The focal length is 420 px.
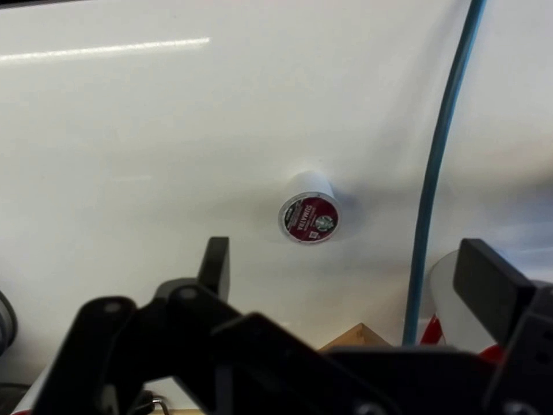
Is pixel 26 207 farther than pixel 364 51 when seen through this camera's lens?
Yes

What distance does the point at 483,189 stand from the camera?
0.358 m

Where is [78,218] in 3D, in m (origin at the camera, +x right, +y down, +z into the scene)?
(-0.185, 0.011, 0.389)

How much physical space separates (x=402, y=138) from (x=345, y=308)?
185 mm

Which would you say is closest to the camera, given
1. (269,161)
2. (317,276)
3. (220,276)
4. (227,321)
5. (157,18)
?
(227,321)

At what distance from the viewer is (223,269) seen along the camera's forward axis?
13.4cm

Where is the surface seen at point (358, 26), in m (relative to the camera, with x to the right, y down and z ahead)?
(0.057, -0.125, 0.295)

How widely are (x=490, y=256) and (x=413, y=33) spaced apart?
8.15 inches

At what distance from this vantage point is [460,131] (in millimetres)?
332

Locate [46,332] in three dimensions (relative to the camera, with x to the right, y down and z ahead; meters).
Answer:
(-0.261, 0.142, 0.472)

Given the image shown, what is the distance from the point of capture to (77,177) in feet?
1.202

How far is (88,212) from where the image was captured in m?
0.386

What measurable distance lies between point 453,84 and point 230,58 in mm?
155

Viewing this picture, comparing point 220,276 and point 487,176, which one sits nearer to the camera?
point 220,276

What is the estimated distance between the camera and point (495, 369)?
80 mm

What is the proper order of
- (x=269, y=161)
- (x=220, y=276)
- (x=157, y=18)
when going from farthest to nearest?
(x=269, y=161), (x=157, y=18), (x=220, y=276)

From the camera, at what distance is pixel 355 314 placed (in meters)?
0.432

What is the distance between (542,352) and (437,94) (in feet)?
0.858

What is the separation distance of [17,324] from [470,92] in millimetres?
508

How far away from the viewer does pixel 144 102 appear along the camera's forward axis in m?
0.329

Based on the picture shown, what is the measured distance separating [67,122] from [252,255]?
7.72 inches

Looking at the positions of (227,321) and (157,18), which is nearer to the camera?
(227,321)

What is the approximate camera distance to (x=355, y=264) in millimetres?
400
